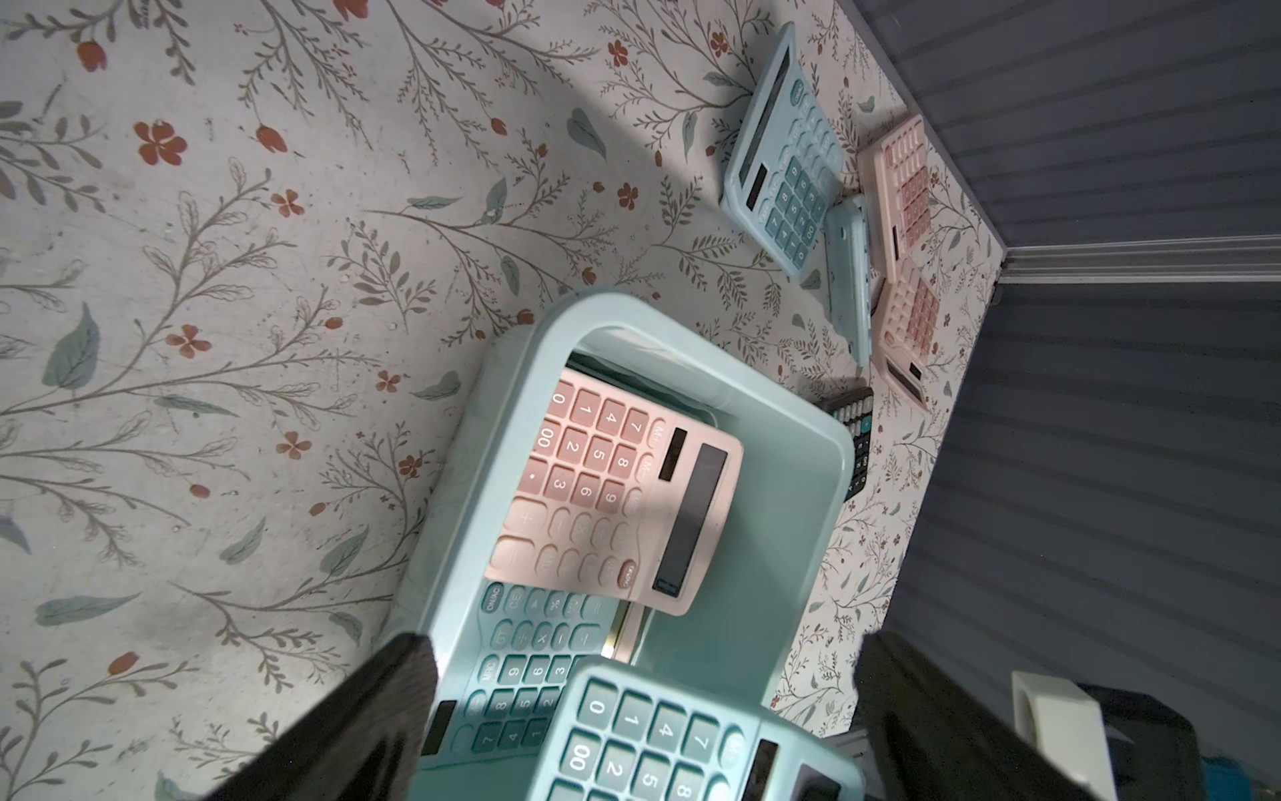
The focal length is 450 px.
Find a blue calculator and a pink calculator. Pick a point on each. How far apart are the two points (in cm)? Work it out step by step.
Blue calculator: at (536, 629), depth ≈ 28.5 cm
Pink calculator: at (624, 493), depth ≈ 27.6 cm
Offset across the image ≈ 10.0 cm
Depth offset = 28.5 - 27.6 = 0.9 cm
Distance = sqrt(offset across the image^2 + depth offset^2) = sqrt(10.0^2 + 0.9^2) = 10.0 cm
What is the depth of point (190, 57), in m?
0.193
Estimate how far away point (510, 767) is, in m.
0.283
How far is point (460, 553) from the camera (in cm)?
15.0
